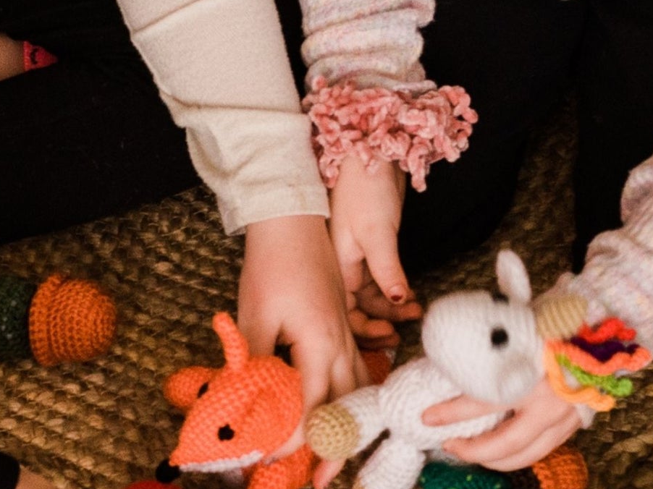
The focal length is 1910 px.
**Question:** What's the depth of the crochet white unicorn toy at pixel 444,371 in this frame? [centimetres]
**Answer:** I'd say 96 centimetres.

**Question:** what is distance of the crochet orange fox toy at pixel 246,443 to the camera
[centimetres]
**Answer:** I'd estimate 97 centimetres.

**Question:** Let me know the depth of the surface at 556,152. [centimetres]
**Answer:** I'd say 121 centimetres.

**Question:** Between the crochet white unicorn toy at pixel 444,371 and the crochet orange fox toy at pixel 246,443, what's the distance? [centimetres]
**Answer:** Close to 11 centimetres.

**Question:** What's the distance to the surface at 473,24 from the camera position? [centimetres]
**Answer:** 111 centimetres.

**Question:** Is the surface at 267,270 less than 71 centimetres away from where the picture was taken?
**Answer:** no

